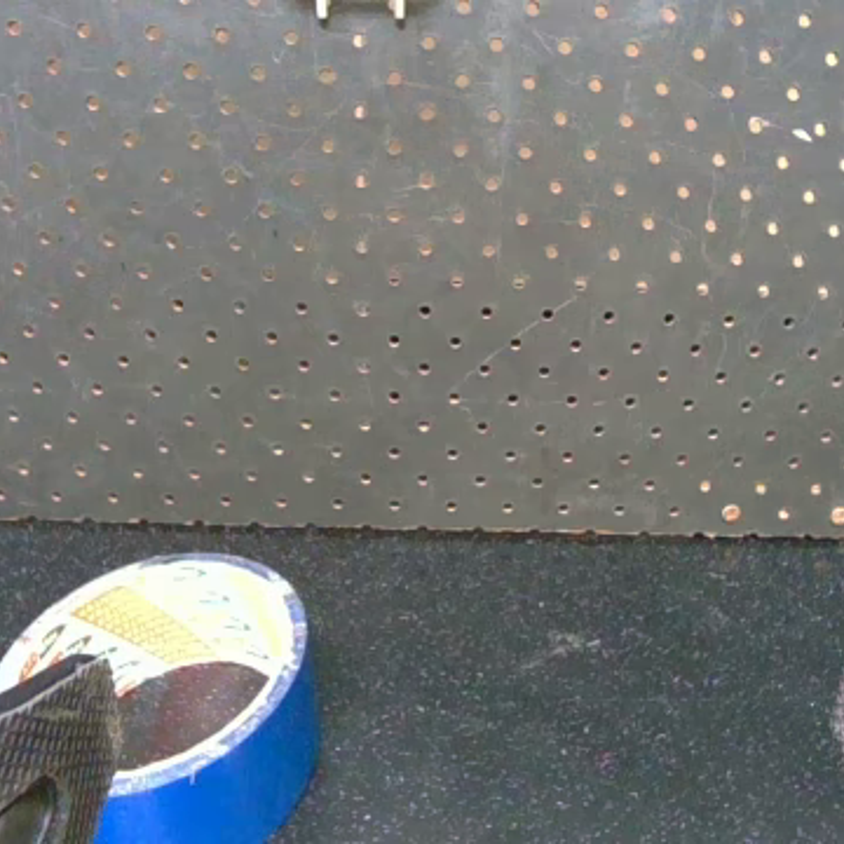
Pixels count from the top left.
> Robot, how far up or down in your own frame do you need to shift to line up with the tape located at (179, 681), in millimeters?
140 millimetres down.
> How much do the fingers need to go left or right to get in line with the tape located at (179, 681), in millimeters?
112 millimetres left.
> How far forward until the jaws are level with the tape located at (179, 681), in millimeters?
Approximately 128 millimetres.
